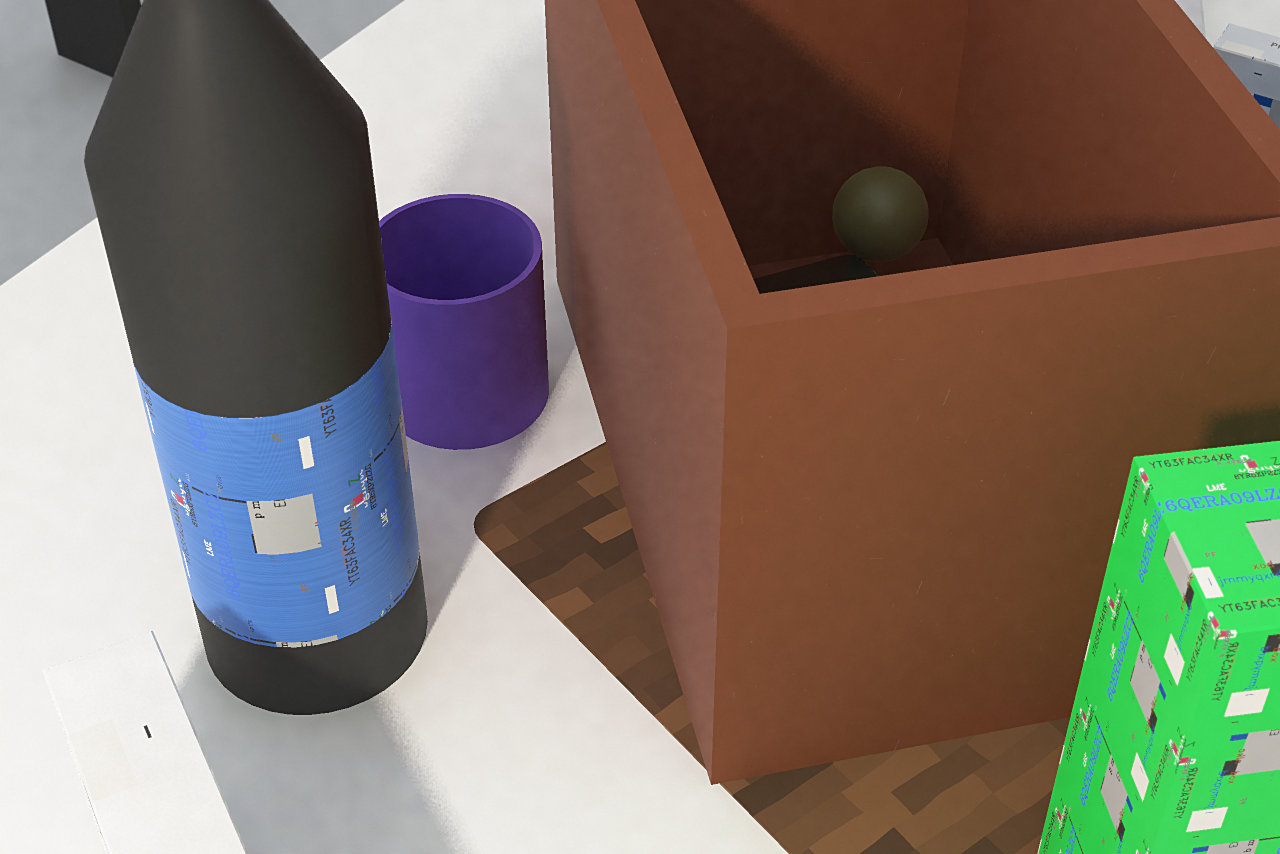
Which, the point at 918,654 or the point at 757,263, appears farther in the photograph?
the point at 757,263

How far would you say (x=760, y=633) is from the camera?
649 mm

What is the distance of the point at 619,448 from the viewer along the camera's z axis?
798 mm

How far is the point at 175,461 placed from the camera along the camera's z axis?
650 mm

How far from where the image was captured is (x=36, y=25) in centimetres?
261.5

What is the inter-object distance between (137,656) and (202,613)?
8.7 centimetres

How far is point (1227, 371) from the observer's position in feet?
2.005

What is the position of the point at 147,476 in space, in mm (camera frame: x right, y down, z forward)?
(-211, 21, 822)

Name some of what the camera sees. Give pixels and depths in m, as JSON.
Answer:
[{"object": "ball", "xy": [880, 214], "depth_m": 0.839}]

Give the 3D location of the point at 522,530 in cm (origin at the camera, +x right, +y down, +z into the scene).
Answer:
(-4.9, 4.3, 79.6)

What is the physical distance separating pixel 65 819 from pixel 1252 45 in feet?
2.149

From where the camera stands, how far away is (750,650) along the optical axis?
0.654 m

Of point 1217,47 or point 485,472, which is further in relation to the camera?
point 1217,47

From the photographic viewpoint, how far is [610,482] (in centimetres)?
81.6

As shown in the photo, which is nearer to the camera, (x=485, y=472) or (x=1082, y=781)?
(x=1082, y=781)

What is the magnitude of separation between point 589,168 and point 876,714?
0.792 ft

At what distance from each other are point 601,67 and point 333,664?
0.241 meters

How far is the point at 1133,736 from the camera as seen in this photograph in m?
0.550
